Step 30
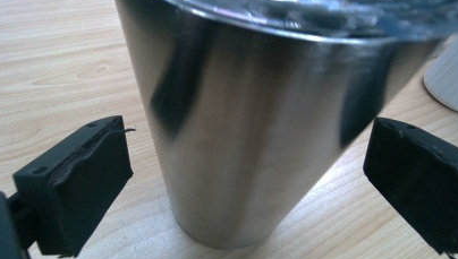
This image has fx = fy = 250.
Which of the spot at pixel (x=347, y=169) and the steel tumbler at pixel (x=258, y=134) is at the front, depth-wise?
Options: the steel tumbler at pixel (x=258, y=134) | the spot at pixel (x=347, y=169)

the steel tumbler at pixel (x=258, y=134)

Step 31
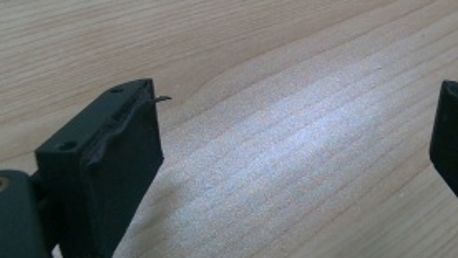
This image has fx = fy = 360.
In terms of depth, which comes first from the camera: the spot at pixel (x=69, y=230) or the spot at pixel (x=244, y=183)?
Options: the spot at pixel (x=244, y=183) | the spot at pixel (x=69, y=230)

the spot at pixel (x=69, y=230)

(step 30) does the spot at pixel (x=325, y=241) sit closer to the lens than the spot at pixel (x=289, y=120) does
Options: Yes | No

No

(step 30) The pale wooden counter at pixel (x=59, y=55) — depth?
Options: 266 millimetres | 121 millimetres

266 millimetres

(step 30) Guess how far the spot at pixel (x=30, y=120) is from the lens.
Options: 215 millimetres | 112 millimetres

215 millimetres

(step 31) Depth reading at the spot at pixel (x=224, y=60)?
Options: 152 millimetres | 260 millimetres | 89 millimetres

152 millimetres

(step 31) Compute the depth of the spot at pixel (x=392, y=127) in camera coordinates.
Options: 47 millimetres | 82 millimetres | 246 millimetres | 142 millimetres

142 millimetres

